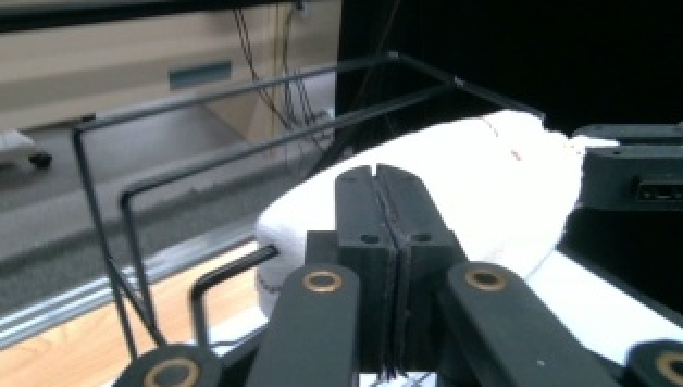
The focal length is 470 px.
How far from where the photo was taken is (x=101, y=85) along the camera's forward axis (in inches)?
49.31

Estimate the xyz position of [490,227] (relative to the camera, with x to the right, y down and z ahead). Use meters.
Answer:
(0.046, 0.010, 0.148)

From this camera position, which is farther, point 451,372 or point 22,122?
point 22,122

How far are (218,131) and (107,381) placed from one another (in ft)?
5.165

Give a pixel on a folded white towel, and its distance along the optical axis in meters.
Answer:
[483,188], 0.154 meters

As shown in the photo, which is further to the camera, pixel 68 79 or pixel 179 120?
pixel 179 120

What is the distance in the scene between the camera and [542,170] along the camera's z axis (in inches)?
6.55

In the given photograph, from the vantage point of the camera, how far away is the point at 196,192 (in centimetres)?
155.6

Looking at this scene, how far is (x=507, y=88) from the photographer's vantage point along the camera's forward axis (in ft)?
4.455

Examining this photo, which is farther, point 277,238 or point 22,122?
point 22,122

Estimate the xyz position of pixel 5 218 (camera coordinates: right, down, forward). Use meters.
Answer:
(-0.991, 0.074, 1.342)

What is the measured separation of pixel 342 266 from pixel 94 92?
138.1 centimetres

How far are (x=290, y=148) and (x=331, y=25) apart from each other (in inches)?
19.43

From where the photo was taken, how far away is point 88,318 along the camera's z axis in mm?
434

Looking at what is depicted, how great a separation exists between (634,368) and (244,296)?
0.452 meters

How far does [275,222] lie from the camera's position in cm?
13.0

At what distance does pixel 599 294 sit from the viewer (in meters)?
0.524

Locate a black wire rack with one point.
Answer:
(233, 92)

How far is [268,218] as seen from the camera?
134 millimetres
